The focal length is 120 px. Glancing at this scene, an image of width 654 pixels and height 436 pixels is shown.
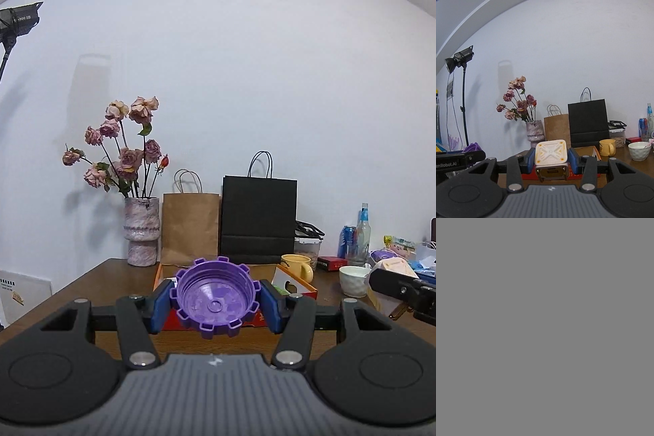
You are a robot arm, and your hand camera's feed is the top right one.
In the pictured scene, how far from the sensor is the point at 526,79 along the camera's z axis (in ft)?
3.548

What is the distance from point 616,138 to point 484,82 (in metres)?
1.420

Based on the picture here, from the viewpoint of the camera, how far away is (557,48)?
974mm

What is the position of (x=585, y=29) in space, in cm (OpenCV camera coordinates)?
(32.9, -69.9, 87.7)

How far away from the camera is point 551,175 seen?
11.5 cm

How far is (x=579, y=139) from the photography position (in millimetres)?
770

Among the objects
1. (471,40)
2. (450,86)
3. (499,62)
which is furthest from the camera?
(450,86)

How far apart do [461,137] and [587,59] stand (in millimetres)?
1889

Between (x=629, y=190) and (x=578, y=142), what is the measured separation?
2.528ft

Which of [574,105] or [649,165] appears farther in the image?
[574,105]

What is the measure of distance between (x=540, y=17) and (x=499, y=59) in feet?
2.103

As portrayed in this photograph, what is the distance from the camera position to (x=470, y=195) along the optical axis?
0.132 feet

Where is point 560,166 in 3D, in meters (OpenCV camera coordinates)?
(0.015, 0.055, 0.110)

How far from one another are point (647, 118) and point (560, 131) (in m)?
0.646

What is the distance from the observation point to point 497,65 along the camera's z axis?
49.41 inches

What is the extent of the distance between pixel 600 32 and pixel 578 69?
1.305ft

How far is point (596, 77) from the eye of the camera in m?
0.843

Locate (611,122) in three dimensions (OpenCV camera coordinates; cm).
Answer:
(42.5, 8.0, 71.1)

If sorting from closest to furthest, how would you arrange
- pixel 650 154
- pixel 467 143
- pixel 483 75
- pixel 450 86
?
pixel 650 154 → pixel 467 143 → pixel 483 75 → pixel 450 86

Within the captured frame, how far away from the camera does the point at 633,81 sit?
725mm

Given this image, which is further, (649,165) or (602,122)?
(602,122)

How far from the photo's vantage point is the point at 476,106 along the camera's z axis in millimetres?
1380

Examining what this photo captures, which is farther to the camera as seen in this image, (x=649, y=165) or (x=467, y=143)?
(x=467, y=143)
